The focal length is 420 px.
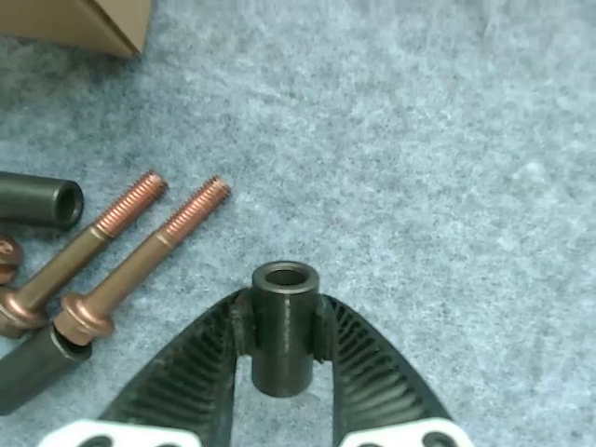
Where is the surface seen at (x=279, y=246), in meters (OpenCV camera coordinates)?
(-0.010, 0.008, 0.156)

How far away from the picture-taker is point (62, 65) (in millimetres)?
158

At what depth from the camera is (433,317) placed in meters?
0.155

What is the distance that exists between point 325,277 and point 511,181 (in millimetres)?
78

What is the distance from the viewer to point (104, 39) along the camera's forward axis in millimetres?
151

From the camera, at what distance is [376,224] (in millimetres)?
156

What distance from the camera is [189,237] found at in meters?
0.156

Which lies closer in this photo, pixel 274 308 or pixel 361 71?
pixel 274 308

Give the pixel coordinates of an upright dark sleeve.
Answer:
(284,354)

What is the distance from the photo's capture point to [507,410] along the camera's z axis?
155 mm

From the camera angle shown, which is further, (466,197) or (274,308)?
(466,197)

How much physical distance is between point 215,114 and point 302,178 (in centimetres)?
4.0

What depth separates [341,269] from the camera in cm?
15.6

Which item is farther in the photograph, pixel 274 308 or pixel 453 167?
pixel 453 167

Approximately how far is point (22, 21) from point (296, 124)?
105mm

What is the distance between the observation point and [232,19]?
159 mm

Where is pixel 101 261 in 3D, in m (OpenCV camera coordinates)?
(-0.076, 0.014, 0.156)

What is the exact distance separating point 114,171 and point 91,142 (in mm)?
14
